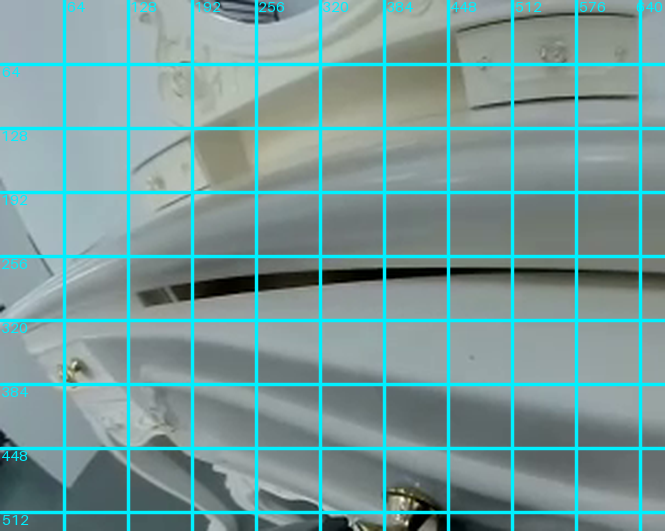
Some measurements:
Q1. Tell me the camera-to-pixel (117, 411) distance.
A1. 35.7 cm or so.

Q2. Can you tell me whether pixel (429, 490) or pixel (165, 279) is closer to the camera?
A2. Pixel (429, 490) is in front.

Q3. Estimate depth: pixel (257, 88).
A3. 52.8 cm from the camera.

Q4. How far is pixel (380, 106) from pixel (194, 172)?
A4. Around 28.6 cm, point to point.

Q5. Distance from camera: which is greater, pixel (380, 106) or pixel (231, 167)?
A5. Pixel (231, 167).

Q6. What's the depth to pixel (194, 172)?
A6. Approximately 51.3 cm.

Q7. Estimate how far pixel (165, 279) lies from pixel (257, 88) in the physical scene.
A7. Close to 47.0 cm.

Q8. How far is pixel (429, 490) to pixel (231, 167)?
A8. Somewhere around 55.9 cm.

